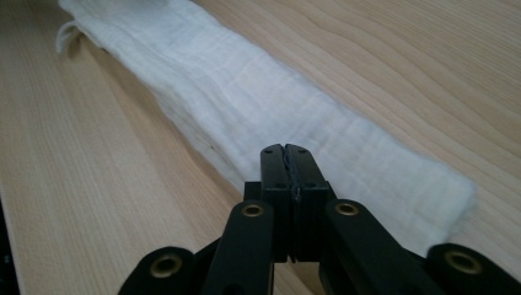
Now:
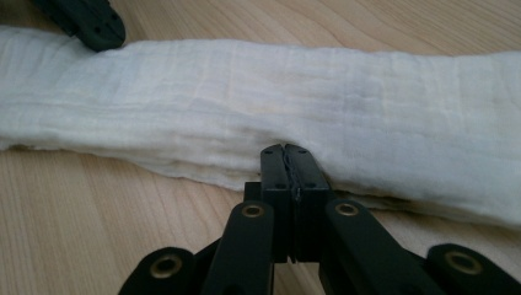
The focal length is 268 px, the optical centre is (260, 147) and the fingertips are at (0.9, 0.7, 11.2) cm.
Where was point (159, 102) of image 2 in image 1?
[184, 66]
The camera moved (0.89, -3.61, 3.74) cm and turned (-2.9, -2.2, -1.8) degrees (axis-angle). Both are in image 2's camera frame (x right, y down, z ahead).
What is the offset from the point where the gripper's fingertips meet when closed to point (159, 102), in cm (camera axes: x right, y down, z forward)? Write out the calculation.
Same point in image 1: (184, 66)
Lens distortion: small
Without the rotation = (184, 66) rotated by (2.9, 2.2, 1.8) degrees = (197, 50)
Shift in y = 50 − 102 = -52 px
Pixels from centre = 50 − 147 = -97 px
Depth = (focal length × move down − pixels from centre × move ahead) / shift = (268 × (-3.61) − (-97) × 3.74) / (-52) = (-967.48 − (-362.78)) / (-52) = -604.7 / (-52) = 11.6 cm
Right of the camera = (x − centre x) × depth / focal length = (159 − 260) × 11.6 / 268 = -4.4 cm
Down from the camera = (y − centre y) × depth / focal length = (102 − 147) × 11.6 / 268 = -1.9 cm
Offset = (right, down, depth) − fingertips = (-4.4, -1.9, 11.6) − (0.9, 0.7, 11.2) = (-5.3, -2.6, 0.4) cm
Would closing now pinch that exact spot? no
